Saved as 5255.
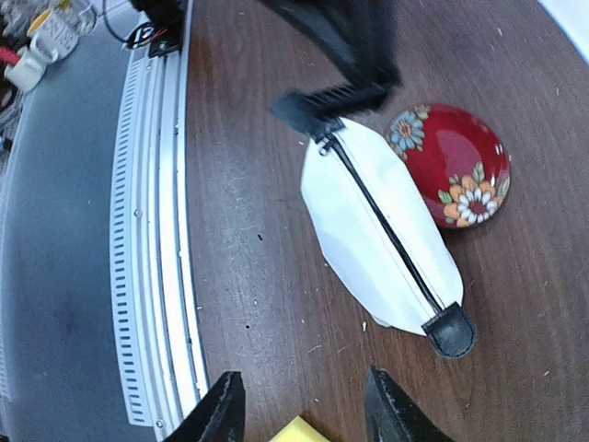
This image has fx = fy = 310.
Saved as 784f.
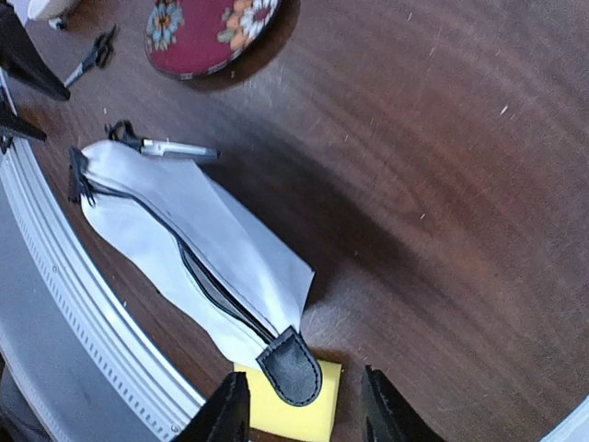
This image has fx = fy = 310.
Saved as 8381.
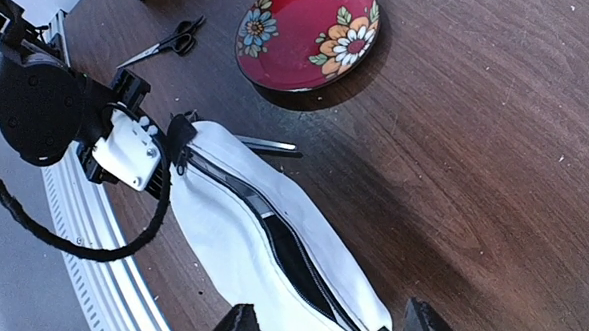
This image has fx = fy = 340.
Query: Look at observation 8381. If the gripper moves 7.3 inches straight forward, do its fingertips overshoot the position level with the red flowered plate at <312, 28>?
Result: no
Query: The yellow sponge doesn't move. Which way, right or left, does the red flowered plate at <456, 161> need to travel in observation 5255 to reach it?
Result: left
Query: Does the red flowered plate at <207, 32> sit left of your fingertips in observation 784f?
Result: yes
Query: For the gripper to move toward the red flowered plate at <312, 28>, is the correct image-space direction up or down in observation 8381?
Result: up
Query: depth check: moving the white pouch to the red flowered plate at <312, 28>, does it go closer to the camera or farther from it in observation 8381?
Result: farther
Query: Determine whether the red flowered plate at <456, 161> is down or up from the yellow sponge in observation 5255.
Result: up
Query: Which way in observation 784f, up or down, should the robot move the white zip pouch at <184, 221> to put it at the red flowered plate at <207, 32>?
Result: up
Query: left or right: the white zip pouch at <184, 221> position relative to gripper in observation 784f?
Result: left
